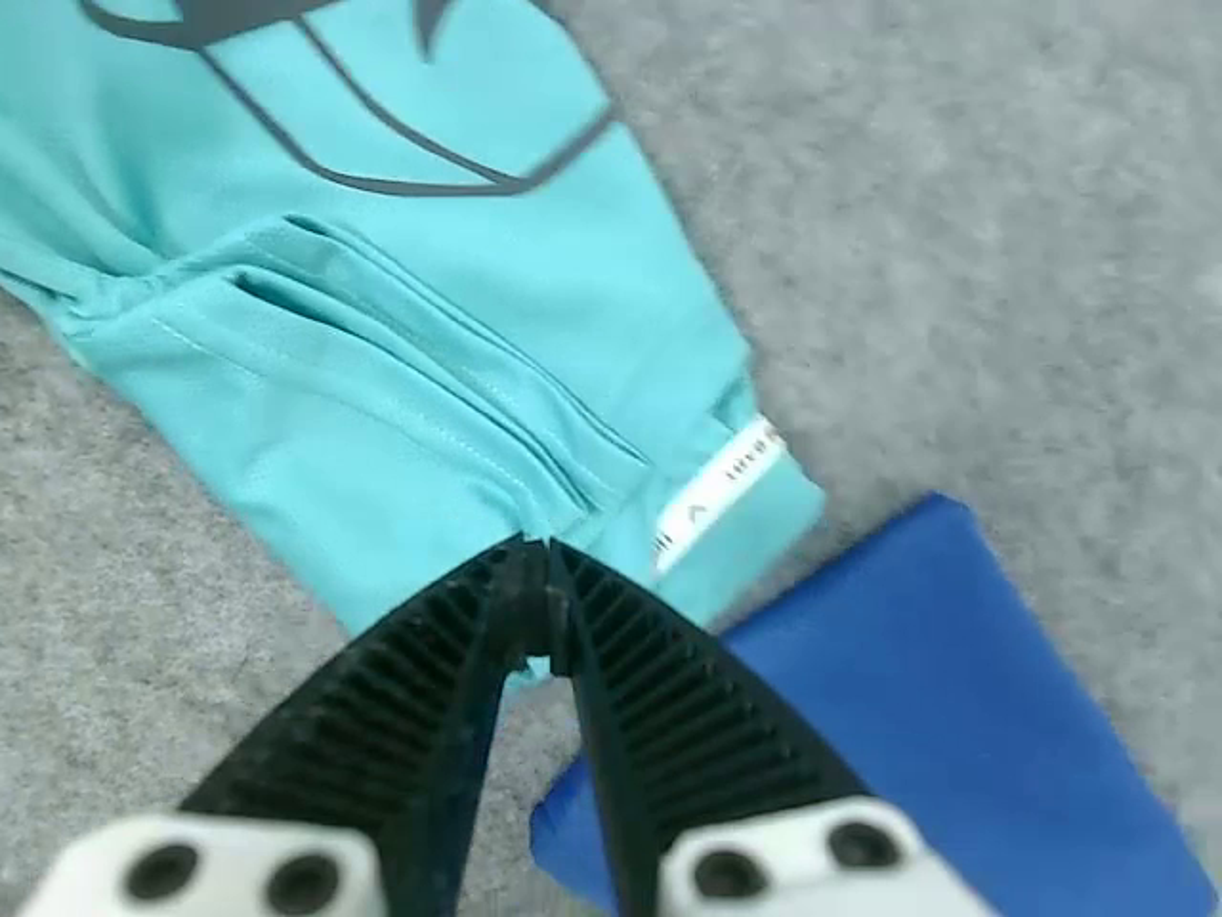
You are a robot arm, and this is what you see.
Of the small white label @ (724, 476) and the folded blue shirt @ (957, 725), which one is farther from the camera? the folded blue shirt
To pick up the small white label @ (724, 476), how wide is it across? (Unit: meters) 0.011 m
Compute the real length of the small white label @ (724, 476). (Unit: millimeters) 42 mm
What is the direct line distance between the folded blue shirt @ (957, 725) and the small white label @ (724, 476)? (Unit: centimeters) 11.9 cm
